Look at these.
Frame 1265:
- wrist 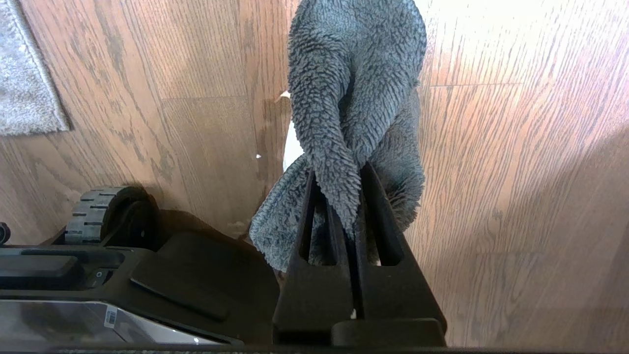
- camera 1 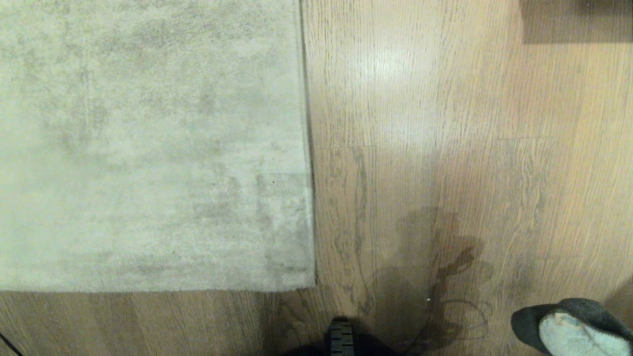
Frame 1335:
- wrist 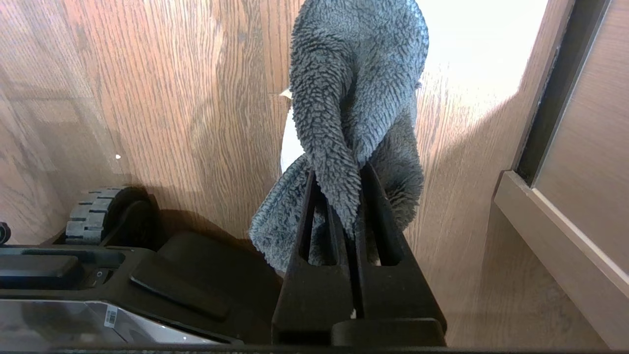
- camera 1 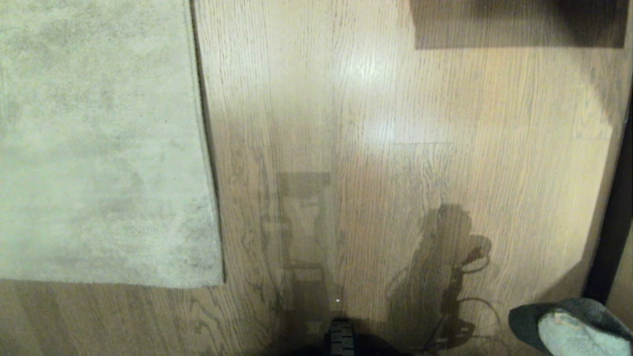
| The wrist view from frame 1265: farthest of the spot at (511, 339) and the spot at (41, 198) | the spot at (511, 339) |
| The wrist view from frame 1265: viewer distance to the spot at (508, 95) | 44.5 centimeters |
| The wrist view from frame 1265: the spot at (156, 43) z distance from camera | 42.2 centimeters |
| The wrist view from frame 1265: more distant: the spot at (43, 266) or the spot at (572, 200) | the spot at (572, 200) |
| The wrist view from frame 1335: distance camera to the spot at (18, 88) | 45.6 centimeters |
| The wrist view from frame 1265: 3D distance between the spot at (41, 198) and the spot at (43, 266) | 27.1 centimeters |
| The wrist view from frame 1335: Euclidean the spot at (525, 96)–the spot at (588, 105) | 10.1 centimeters |
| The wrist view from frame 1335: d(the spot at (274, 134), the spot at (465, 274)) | 46.0 centimeters |
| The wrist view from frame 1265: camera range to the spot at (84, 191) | 54.1 centimeters |
